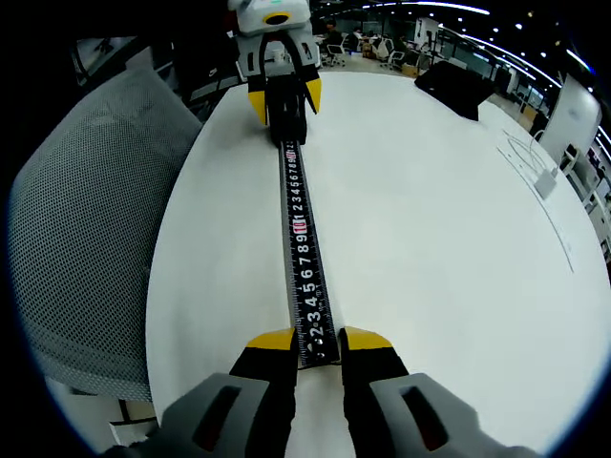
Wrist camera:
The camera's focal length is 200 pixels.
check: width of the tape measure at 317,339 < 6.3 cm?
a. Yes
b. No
a.
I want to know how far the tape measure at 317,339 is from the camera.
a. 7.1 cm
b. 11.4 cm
b.
